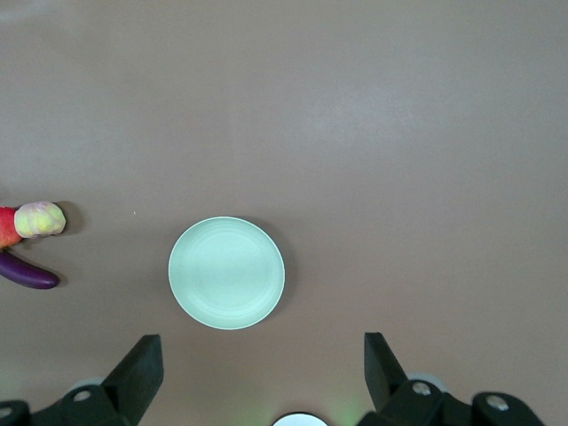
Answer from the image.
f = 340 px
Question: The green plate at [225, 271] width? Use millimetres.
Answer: Something like 223 mm.

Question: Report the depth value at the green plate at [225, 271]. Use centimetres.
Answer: Depth: 67.1 cm.

